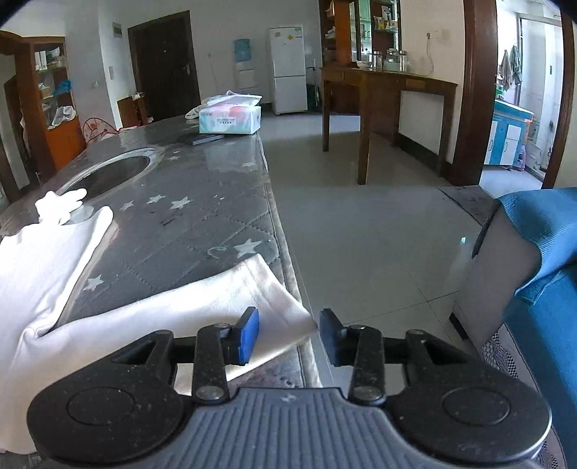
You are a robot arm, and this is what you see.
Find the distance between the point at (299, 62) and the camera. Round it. roughly 3.19 m
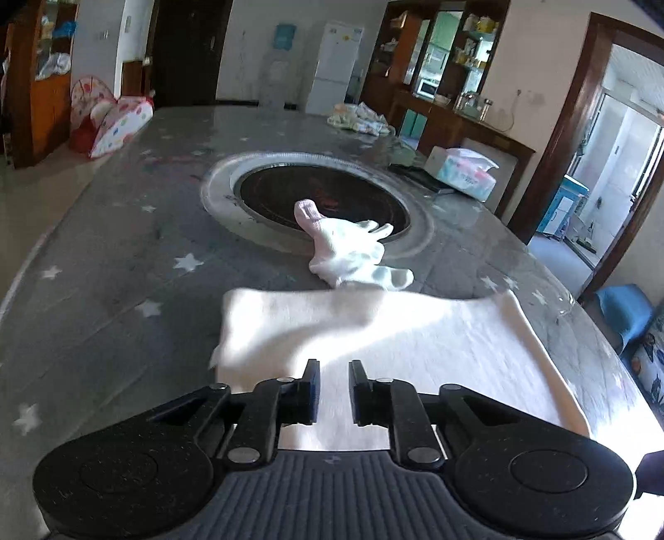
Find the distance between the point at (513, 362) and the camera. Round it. roughly 0.23 m
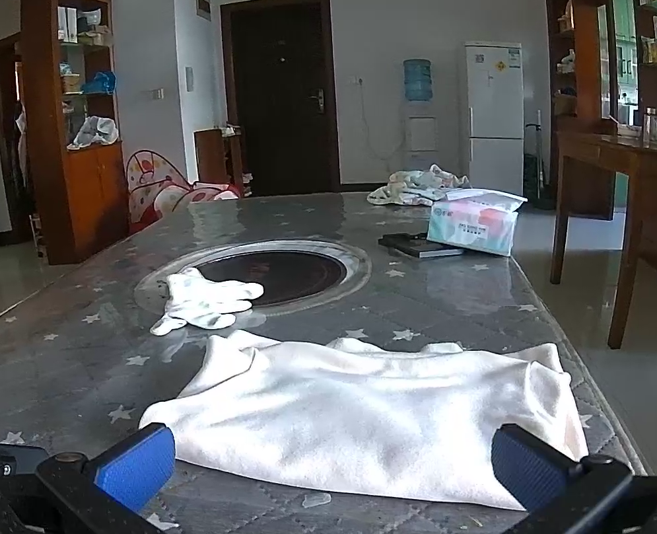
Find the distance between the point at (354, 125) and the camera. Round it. roughly 4.44 m
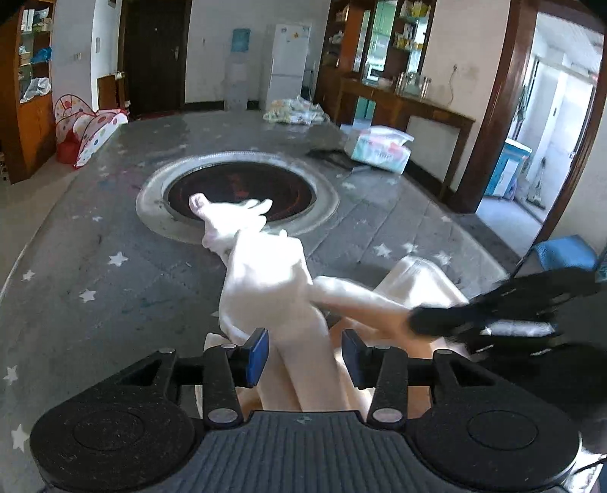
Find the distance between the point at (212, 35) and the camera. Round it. roughly 2.80 m
